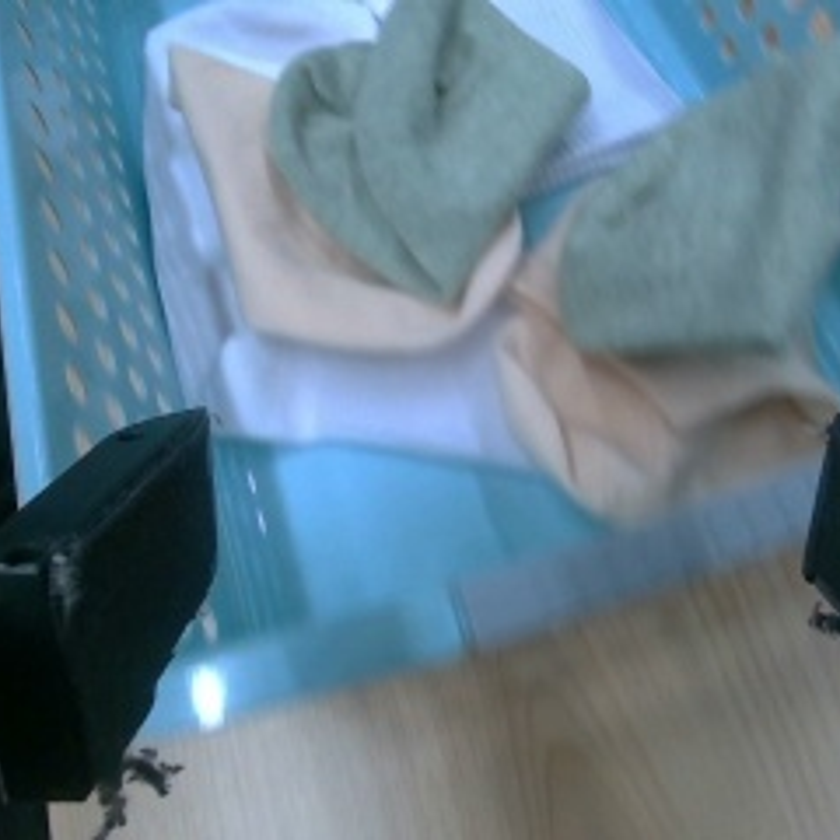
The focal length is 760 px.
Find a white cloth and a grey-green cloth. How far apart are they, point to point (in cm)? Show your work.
White cloth: at (292, 393), depth ≈ 21.3 cm
Grey-green cloth: at (418, 120), depth ≈ 21.4 cm
Difference across the image ≈ 8.5 cm
Depth difference = 21.4 - 21.3 = 0.1 cm
Straight-line distance = √(difference across the image² + depth difference²) = √(8.5² + 0.1²) = 8.5 cm
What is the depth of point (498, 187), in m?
0.211
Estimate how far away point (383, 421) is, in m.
0.212
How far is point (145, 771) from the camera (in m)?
0.187
